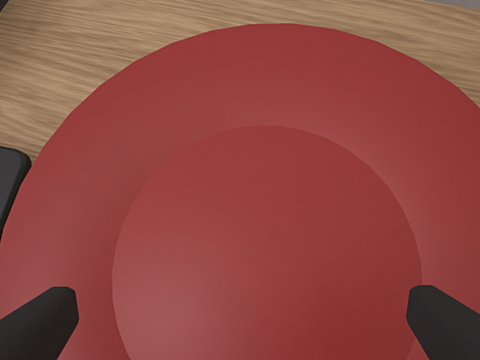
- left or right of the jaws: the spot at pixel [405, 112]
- right
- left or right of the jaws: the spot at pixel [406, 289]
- right
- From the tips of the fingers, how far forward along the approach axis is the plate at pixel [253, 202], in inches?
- 3.0 in
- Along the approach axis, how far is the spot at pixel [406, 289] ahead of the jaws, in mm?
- 48 mm
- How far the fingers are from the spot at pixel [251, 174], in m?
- 0.088 m
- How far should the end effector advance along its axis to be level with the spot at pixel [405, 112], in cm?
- 8.6 cm
